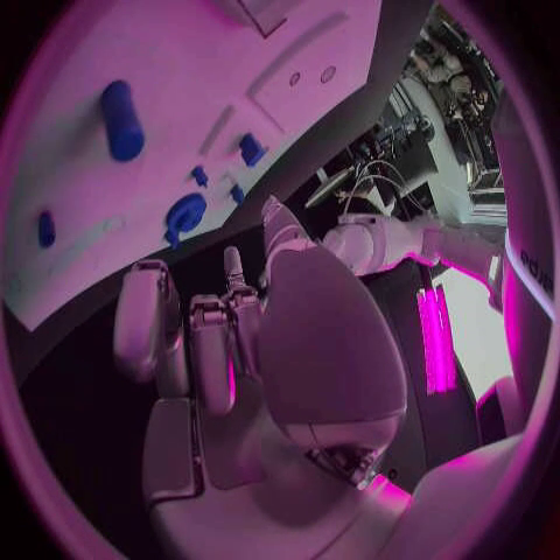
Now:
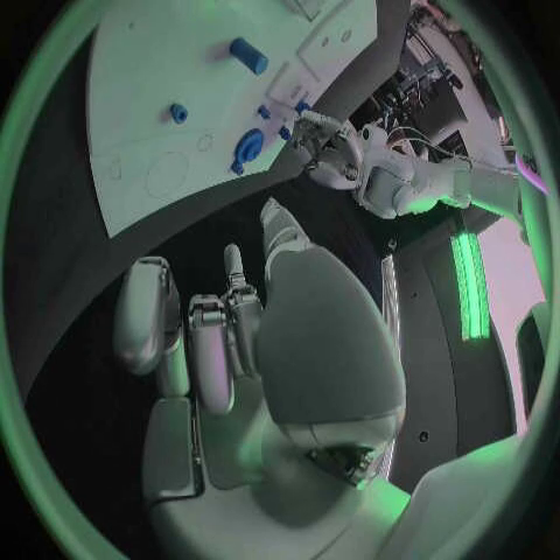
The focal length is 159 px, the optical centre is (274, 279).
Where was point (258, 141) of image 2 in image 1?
[197, 208]
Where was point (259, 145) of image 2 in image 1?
[199, 211]
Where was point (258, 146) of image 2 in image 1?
[198, 213]
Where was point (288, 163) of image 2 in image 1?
[246, 217]
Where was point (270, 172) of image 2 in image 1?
[222, 228]
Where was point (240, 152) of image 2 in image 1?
[173, 222]
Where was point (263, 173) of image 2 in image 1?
[214, 231]
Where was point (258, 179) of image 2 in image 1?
[207, 237]
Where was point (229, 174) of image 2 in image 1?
[163, 244]
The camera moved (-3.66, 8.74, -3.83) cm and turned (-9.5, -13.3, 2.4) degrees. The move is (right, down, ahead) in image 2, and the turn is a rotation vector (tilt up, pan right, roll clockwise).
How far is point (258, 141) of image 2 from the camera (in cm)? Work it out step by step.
Same point in image 1: (197, 208)
Lens distortion: too large to triangulate
Depth ≈ 23.3 cm
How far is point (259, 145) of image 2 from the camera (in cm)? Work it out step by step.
Same point in image 1: (199, 211)
Lens distortion: too large to triangulate
Depth ≈ 23.9 cm
